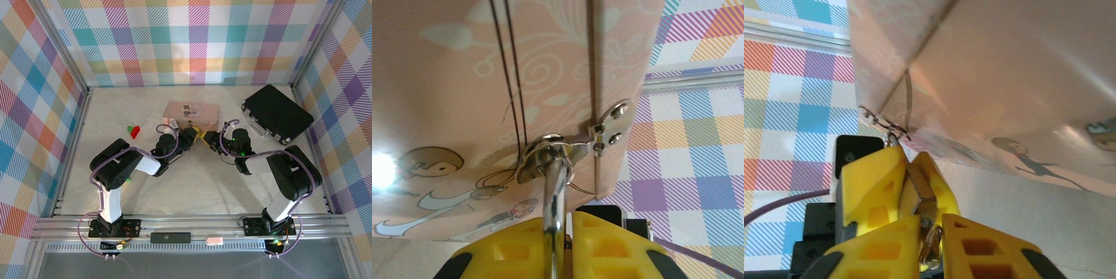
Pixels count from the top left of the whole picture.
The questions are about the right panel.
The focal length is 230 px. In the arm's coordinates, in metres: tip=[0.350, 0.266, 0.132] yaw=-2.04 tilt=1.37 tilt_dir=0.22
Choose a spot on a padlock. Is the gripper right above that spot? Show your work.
Padlock: pixel (919, 195)
Where the gripper would land: (931, 226)
Gap right in the picture: about 0.005 m, ignoring height (the point only appears left of the landing spot because of the viewpoint)
Gap up in the picture: about 0.012 m
Picture right, in the arm's axes = (cos(yaw), sin(yaw)) = (cos(-2.04), sin(-2.04)) = (-0.452, -0.892)
Picture up, in the arm's axes = (-sin(yaw), cos(yaw)) = (0.892, -0.452)
Move = gap right * picture right + gap up * picture up = 0.005 * (-0.452, -0.892) + 0.012 * (0.892, -0.452) = (0.008, -0.010) m
Goal = tip + move = (0.350, 0.266) + (0.008, -0.010) = (0.358, 0.256) m
Length of the move = sqrt(0.008^2 + (-0.010)^2) = 0.013 m
Lined up (within 0.02 m)? 0.013 < 0.02, so yes
